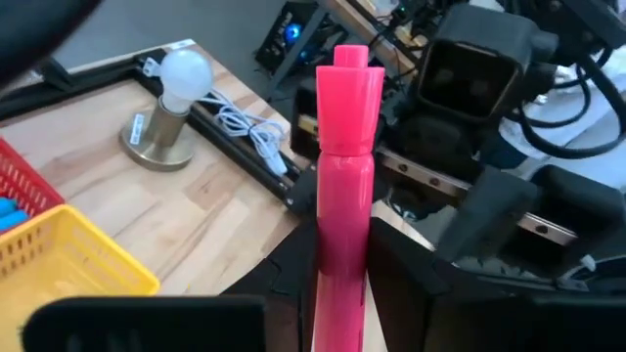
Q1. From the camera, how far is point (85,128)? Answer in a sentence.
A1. The range from the camera to point (85,128) is 39.5 centimeters.

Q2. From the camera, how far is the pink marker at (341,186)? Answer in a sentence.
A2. The range from the camera to the pink marker at (341,186) is 9.0 centimeters.

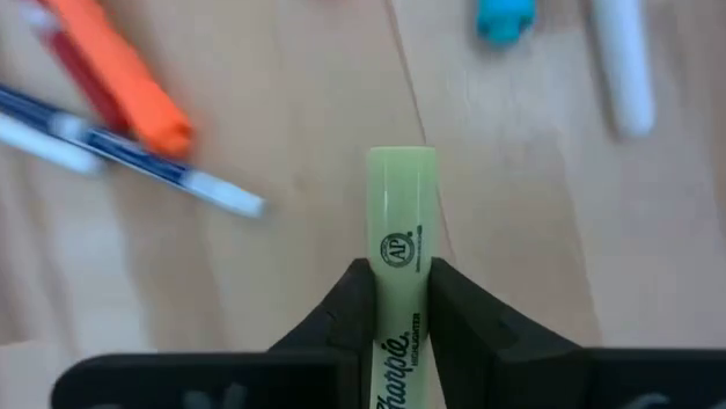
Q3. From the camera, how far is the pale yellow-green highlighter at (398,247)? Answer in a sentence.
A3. The range from the camera to the pale yellow-green highlighter at (398,247) is 9.1 centimeters.

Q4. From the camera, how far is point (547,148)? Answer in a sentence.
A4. The range from the camera to point (547,148) is 13.0 centimeters.

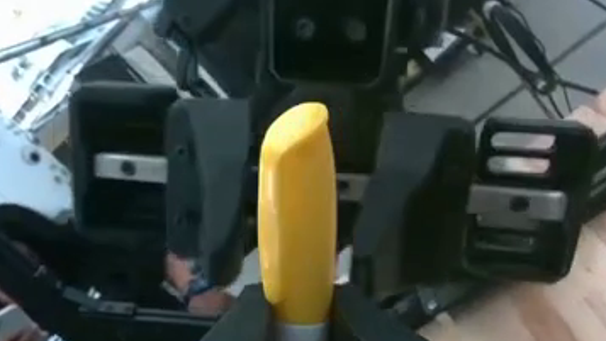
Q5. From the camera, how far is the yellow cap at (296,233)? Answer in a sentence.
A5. The range from the camera to the yellow cap at (296,233) is 9.2 centimeters.

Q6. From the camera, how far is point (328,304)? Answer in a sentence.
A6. The range from the camera to point (328,304) is 9.7 centimeters.

